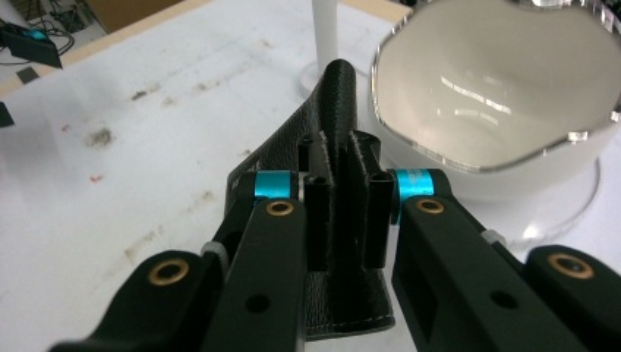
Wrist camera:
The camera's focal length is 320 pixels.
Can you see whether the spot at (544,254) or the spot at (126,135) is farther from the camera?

the spot at (126,135)

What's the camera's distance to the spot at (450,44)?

8.6 inches

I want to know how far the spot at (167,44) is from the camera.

16.3 inches

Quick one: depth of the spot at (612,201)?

8.4 inches

